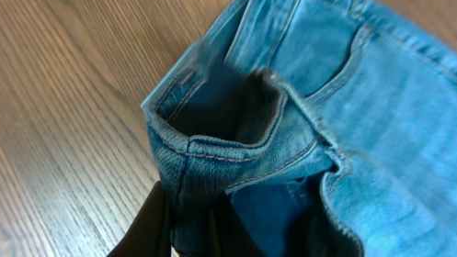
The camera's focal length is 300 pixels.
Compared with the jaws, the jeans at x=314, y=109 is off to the right.
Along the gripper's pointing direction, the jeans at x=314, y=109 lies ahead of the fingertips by 14.6 cm.
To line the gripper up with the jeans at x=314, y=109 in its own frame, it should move 10.3 cm right and 5.0 cm down.
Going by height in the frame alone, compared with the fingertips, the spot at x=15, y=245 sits lower.
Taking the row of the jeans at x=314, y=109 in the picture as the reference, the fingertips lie below it.
